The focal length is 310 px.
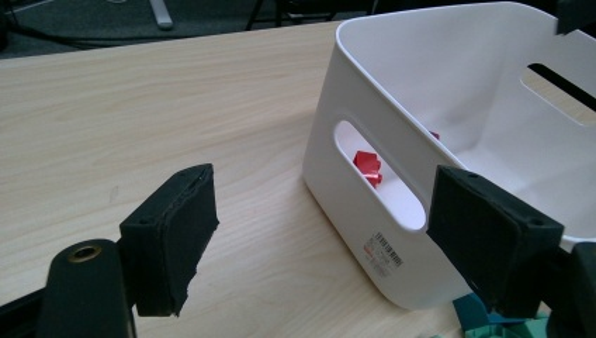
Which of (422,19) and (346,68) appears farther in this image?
(422,19)

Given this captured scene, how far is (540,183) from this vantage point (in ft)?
1.07

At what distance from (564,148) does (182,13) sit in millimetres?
1829

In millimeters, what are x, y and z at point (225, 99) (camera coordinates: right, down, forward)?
(-82, -80, 354)

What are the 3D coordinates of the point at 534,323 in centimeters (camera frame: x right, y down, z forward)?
(17.3, 11.2, 21.9)

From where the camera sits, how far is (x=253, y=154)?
31.1 centimetres

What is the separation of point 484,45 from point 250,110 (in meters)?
0.26

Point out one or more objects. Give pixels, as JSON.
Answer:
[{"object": "red block", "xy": [366, 168]}]

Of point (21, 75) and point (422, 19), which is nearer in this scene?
point (422, 19)

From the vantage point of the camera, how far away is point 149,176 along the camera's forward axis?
0.894 ft

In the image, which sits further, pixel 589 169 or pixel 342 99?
pixel 589 169

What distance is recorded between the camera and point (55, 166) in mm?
263

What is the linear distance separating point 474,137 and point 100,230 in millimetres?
404

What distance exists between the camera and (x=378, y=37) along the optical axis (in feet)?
0.76

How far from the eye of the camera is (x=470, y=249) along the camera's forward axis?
0.08 m

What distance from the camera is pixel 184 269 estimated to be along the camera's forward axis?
74 mm

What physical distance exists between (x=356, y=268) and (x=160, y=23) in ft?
5.42

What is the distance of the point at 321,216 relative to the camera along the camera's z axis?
280 mm
